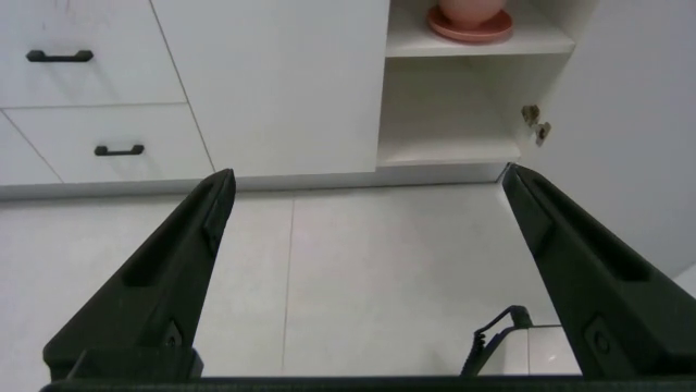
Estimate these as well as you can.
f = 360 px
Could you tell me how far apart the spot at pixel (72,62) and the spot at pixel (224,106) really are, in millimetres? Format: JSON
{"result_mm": 265}

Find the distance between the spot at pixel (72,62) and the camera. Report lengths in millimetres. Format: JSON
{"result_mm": 631}

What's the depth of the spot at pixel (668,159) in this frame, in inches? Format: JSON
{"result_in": 21.8}

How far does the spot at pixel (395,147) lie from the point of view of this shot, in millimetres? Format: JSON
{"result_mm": 900}

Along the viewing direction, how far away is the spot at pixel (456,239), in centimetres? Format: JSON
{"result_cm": 86.5}

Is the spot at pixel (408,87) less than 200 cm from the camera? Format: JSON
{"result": true}

